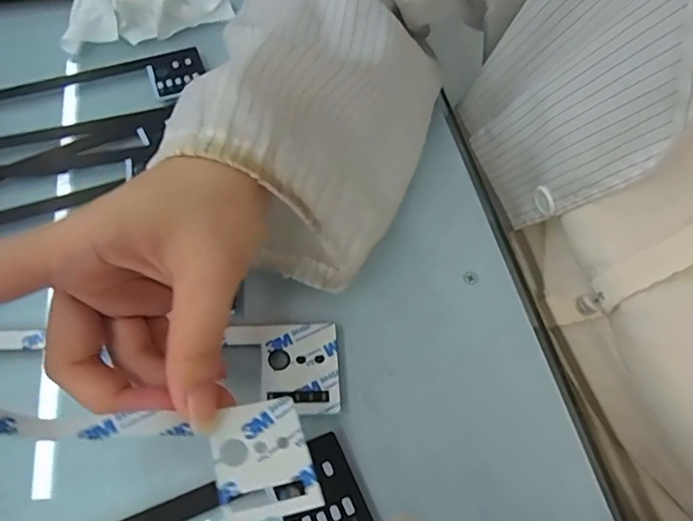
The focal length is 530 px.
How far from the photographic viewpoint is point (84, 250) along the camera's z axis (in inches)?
6.93

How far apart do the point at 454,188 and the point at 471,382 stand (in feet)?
0.37

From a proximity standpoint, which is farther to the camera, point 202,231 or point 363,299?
point 363,299

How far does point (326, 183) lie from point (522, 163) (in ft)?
0.45

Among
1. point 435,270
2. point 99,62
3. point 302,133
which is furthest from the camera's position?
point 99,62

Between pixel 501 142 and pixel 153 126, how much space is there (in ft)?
0.69

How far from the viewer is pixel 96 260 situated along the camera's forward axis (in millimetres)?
180

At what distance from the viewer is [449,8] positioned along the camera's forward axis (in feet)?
1.08

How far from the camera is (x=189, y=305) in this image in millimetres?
188

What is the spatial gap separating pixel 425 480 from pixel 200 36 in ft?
1.06

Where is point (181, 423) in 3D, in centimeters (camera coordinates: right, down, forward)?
(-6.2, 6.2, 19.2)

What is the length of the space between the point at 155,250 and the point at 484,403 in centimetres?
16.4

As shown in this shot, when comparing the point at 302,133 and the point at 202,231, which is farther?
the point at 302,133

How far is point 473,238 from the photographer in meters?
0.30

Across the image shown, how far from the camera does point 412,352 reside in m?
0.26

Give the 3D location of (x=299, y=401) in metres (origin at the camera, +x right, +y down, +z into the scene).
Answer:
(-0.022, 0.065, 0.238)

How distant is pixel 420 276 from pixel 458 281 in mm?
20

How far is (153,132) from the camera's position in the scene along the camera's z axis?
32.4 cm

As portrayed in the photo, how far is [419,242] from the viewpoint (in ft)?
0.98

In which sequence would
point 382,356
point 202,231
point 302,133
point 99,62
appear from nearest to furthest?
point 202,231, point 302,133, point 382,356, point 99,62

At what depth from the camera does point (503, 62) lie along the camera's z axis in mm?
312

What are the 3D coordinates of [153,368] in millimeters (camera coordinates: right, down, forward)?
(-79, 44, 208)

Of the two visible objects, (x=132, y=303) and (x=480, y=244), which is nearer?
(x=132, y=303)
